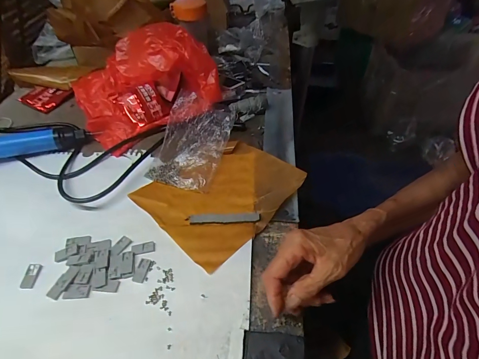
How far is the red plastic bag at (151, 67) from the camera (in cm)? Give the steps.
Edges: (79, 106), (209, 54)
True size ~ 25.0 cm
Size in the image = sqrt((209 - 79)**2 + (106 - 54)**2) = 140 px
Focal length ~ 290 px
Distance = focal length * true size / size in the image = 290 * 25.0 / 140 = 51.8 cm
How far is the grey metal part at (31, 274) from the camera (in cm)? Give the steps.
Edges: (36, 263), (24, 289)
True size ~ 3.2 cm
Size in the image = sqrt((36 - 24)**2 + (289 - 263)**2) = 29 px
Distance = focal length * true size / size in the image = 290 * 3.2 / 29 = 32.0 cm
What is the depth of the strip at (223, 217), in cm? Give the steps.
Edges: (187, 219), (260, 217)
True size ~ 9.8 cm
Size in the image = sqrt((260 - 187)**2 + (219 - 217)**2) = 73 px
Distance = focal length * true size / size in the image = 290 * 9.8 / 73 = 38.9 cm
